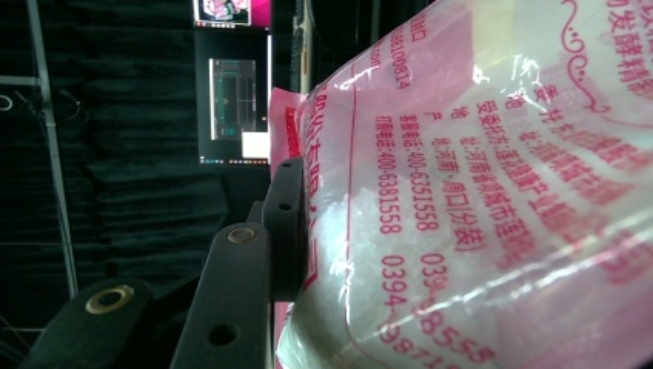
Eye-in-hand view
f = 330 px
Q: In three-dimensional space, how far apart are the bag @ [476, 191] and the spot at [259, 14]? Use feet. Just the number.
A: 6.1
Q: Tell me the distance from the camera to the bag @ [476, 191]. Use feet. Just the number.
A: 0.3
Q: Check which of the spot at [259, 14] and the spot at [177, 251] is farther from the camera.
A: spot at [177, 251]
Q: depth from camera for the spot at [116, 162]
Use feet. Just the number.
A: 6.9
